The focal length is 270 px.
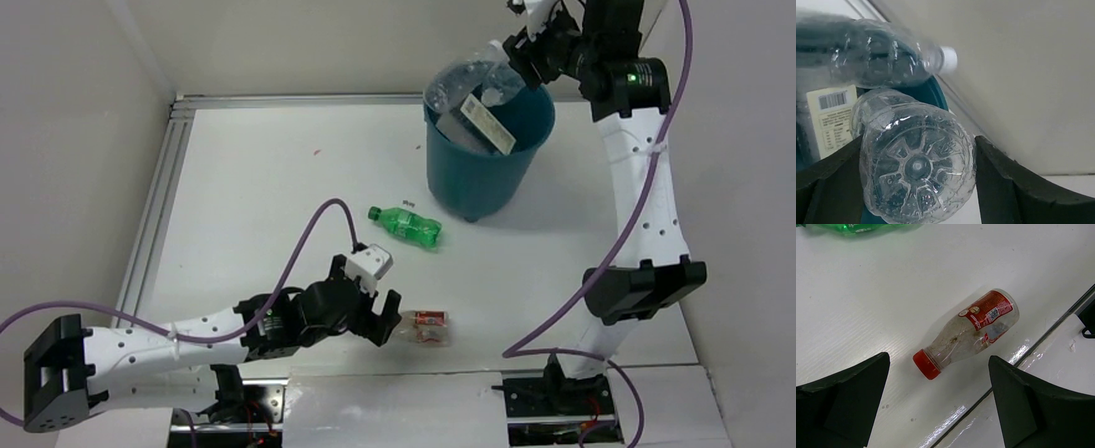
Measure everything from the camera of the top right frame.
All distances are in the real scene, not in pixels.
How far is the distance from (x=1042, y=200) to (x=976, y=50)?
1.635 ft

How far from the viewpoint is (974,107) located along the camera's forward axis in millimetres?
675

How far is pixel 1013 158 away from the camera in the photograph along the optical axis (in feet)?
2.41

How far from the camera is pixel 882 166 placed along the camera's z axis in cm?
13.3

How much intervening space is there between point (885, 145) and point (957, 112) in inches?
21.13

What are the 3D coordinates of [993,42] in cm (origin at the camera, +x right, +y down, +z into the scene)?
(8.9, -13.0, 49.7)

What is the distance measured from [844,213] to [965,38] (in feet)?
1.56

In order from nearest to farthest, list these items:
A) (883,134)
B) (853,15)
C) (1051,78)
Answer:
(883,134) < (1051,78) < (853,15)

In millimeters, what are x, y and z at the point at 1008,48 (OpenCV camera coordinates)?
(114, -115, 487)

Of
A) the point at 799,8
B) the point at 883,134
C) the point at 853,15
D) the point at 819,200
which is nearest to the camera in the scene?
the point at 819,200

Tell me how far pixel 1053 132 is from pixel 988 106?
154 mm

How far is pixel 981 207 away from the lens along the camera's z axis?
0.389 ft

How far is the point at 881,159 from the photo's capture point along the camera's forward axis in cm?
13.3

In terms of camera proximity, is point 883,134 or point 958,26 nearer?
point 883,134

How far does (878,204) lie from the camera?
5.22 inches

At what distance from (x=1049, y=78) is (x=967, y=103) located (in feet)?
0.78

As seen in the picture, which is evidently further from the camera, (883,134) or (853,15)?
(853,15)

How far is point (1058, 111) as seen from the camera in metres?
0.52

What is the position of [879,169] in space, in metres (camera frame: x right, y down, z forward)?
(-0.033, 0.029, 0.133)

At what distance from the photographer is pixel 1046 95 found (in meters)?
0.51

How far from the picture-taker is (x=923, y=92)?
1.122ft

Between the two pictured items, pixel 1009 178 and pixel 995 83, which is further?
pixel 995 83

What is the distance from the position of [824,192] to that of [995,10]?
0.43m
